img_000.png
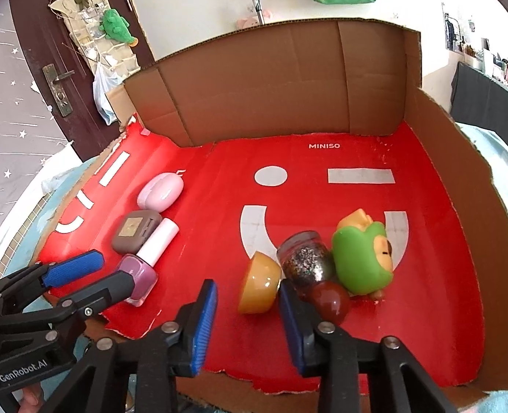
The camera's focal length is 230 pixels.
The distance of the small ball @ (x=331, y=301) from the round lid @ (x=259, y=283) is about 4cm.
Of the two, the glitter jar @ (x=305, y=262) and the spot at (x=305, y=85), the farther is the spot at (x=305, y=85).
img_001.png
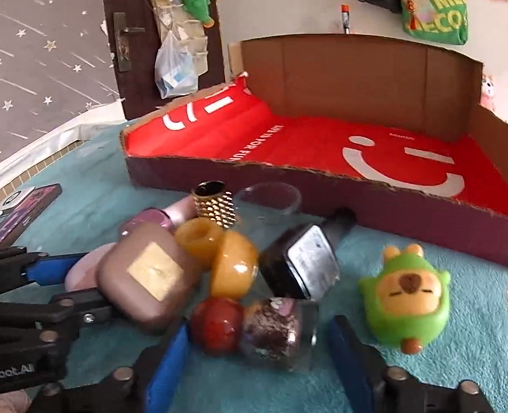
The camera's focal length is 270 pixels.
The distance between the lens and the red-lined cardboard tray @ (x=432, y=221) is 14cm.
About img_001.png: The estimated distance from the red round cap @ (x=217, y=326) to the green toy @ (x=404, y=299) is 8cm.
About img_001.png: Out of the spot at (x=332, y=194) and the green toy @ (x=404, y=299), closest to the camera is the green toy @ (x=404, y=299).
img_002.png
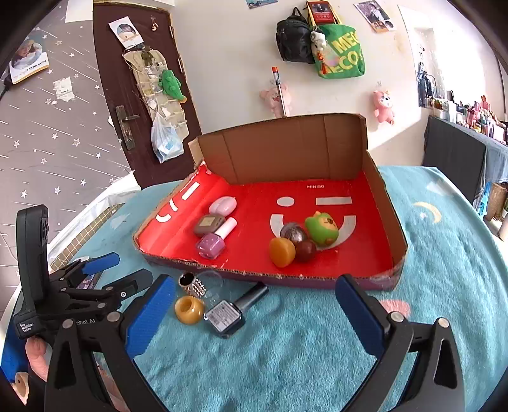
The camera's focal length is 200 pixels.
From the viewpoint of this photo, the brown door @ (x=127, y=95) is 73cm away.
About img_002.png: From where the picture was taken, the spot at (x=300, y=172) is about 39cm away.
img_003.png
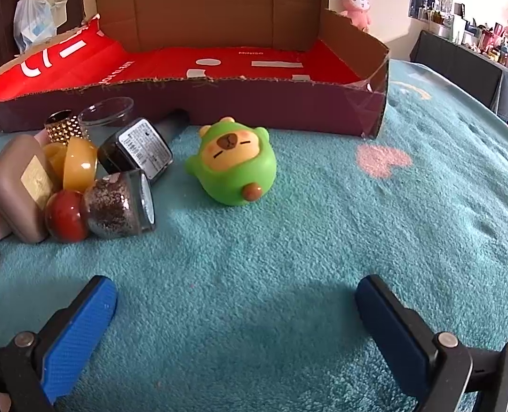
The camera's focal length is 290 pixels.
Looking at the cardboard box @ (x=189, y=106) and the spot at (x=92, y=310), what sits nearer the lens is the spot at (x=92, y=310).
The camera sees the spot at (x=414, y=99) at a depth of 29cm.
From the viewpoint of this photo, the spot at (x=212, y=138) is 14cm away.
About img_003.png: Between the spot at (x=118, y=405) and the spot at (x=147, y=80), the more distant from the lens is the spot at (x=147, y=80).
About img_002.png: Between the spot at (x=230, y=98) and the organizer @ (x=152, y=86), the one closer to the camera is the organizer @ (x=152, y=86).
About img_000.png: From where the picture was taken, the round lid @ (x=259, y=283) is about 11cm away.
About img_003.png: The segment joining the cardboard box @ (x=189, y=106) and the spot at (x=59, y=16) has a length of 135cm.
